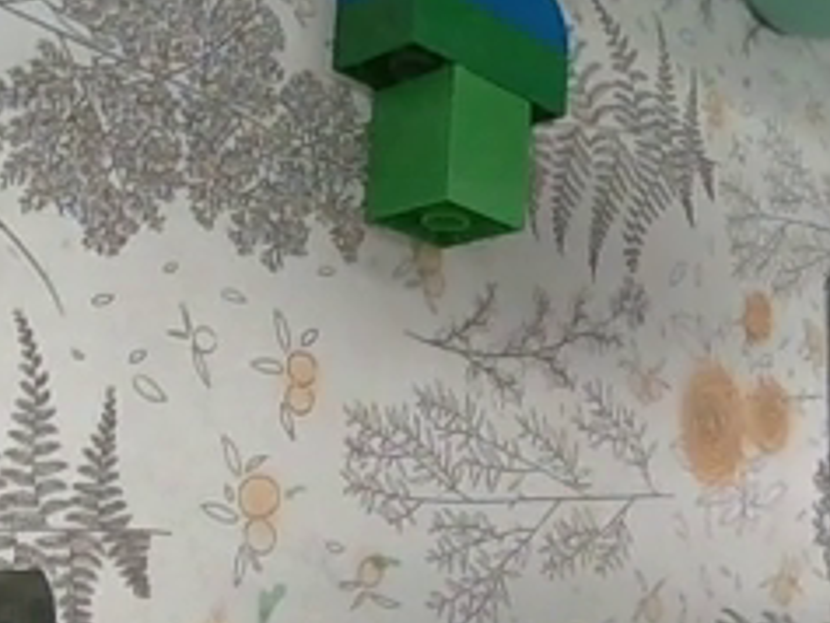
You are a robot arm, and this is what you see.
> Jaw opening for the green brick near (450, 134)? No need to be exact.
4 centimeters
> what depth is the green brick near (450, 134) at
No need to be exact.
36 centimeters
